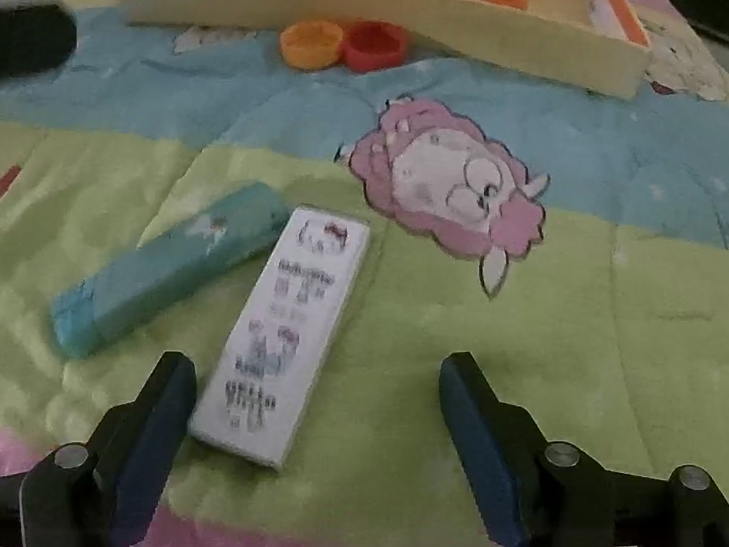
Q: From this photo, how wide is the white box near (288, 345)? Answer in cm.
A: 2.6 cm
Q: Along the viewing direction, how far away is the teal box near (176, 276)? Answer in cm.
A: 13.5 cm
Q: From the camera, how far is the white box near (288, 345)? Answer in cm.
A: 12.1 cm
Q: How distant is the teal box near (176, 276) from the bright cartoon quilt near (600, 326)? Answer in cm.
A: 13.1 cm
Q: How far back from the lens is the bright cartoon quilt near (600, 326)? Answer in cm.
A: 13.0 cm
